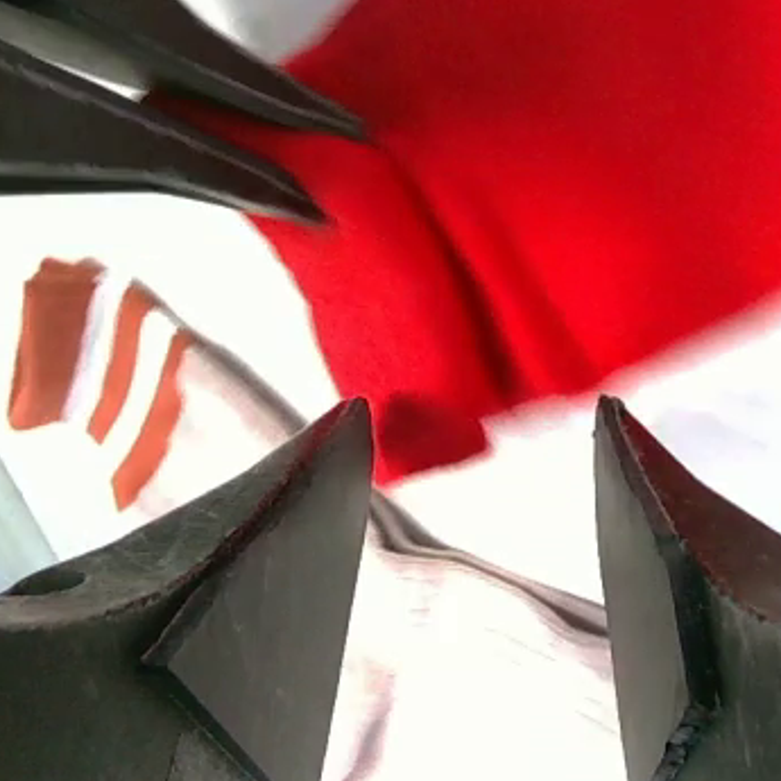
The fingertips would come level with the red sock after a forward move of 34 mm.
Compared with the jaws, the red sock is off to the right.
